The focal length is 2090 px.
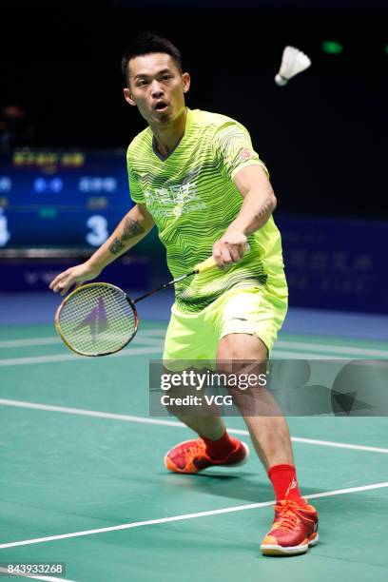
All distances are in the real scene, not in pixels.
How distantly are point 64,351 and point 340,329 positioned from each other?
131 inches

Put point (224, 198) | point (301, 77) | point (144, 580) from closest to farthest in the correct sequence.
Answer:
point (144, 580), point (224, 198), point (301, 77)

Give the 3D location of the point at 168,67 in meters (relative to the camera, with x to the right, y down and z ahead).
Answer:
(-0.09, -0.83, 7.78)

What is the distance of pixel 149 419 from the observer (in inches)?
441

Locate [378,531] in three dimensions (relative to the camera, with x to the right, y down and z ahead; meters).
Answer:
(0.67, 0.86, 7.51)

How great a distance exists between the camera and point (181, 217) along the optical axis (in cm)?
803

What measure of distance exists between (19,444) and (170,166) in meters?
2.49

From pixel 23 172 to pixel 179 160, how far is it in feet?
41.2

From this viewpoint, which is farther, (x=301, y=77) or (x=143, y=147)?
(x=301, y=77)

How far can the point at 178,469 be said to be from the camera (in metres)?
9.14

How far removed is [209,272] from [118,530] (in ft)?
3.60

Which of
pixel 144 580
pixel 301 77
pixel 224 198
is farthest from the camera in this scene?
pixel 301 77

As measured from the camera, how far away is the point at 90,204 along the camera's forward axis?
20.7 m

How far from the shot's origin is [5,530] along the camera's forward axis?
7522mm

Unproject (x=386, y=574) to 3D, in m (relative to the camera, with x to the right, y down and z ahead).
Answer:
(0.61, 0.90, 6.64)

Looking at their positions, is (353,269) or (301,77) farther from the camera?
(301,77)

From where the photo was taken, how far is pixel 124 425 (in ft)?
35.7

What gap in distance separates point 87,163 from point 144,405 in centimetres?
916

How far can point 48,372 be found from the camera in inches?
543

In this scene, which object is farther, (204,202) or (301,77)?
(301,77)

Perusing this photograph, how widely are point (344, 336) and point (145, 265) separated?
17.7 feet

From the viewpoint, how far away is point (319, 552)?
7.11 meters

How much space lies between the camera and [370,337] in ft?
56.1
